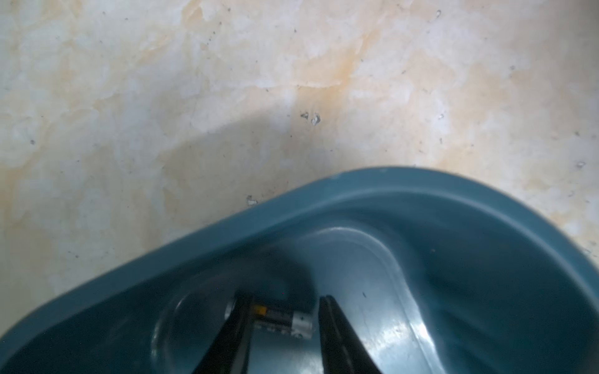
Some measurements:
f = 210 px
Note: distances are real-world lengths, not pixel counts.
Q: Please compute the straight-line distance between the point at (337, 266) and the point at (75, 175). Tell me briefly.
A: Somewhere around 15.8 centimetres.
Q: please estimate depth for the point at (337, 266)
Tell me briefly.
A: Somewhere near 10.6 centimetres.
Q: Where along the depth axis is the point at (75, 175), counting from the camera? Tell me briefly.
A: Around 12.3 centimetres.
